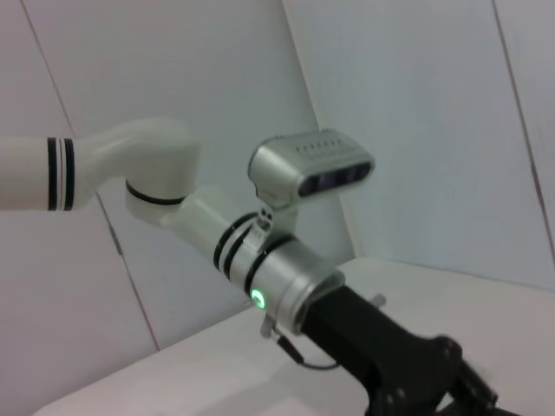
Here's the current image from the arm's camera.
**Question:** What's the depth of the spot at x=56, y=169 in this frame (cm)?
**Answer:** 41.0 cm

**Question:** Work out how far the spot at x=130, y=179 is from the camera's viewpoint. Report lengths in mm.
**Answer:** 455 mm

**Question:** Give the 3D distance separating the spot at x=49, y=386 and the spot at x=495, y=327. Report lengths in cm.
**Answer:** 61.0 cm

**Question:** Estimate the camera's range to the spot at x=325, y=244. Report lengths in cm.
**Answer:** 92.7 cm

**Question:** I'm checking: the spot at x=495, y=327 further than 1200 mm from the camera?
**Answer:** No

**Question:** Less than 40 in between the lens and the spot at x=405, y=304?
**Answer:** Yes

